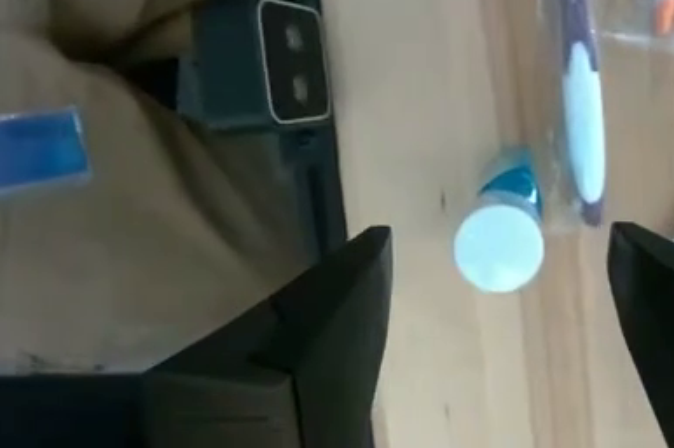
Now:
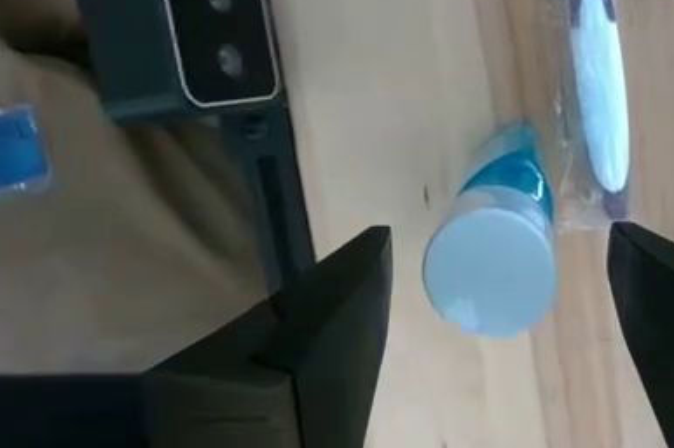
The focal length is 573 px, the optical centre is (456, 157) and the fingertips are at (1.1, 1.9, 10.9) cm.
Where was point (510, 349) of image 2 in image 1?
[504, 327]
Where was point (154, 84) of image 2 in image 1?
[248, 105]
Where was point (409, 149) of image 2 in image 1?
[430, 161]
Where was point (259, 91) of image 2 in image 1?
[317, 112]
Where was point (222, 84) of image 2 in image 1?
[294, 106]
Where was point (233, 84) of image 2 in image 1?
[300, 106]
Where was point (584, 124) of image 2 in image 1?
[570, 148]
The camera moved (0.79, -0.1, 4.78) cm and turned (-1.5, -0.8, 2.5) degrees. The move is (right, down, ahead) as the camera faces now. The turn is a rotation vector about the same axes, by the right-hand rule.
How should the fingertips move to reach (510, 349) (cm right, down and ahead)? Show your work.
Match in image 1: (504, 327)
Lens distortion: small
With the camera's turn undone = (504, 327) rotated by (1.5, 0.8, -2.5) degrees = (519, 309)
Parallax in y = 309 - 349 = -40 px
Pixels from centre = 309 - 157 = 152 px
Depth = (focal length * move down - pixels from centre * move ahead) / parallax = (573 * (-0.1) - 152 * 4.78) / (-40) = (-57.3 - 726.56) / (-40) = -783.86 / (-40) = 19.6 cm
Right of the camera = (x - centre x) * depth / focal length = (510 - 456) * 19.6 / 573 = 1.8 cm
Down from the camera = (y - centre y) * depth / focal length = (349 - 157) * 19.6 / 573 = 6.6 cm
Offset = (right, down, depth) - fingertips = (1.8, 6.6, 19.6) - (1.1, 1.9, 10.9) = (0.7, 4.7, 8.7) cm
Would the fingertips close on that exact spot? no
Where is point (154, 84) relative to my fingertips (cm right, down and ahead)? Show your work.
Match in image 1: (248, 105)
Lens distortion: small
With the camera's turn undone = (248, 105) rotated by (1.5, 0.8, -2.5) degrees = (254, 99)
Parallax in x = 254 - 154 = 100 px
Pixels from centre = 254 - 456 = -202 px
Depth = (focal length * move right - pixels from centre * move ahead) / parallax = (573 * 0.79 - (-202) * 4.78) / 100 = (452.67 - (-965.56)) / 100 = 1418.23 / 100 = 14.2 cm
Right of the camera = (x - centre x) * depth / focal length = (154 - 456) * 14.2 / 573 = -7.5 cm
Down from the camera = (y - centre y) * depth / focal length = (84 - 157) * 14.2 / 573 = -1.8 cm
Offset = (right, down, depth) - fingertips = (-7.5, -1.8, 14.2) - (1.1, 1.9, 10.9) = (-8.6, -3.7, 3.3) cm
Would the fingertips close on that exact spot? no
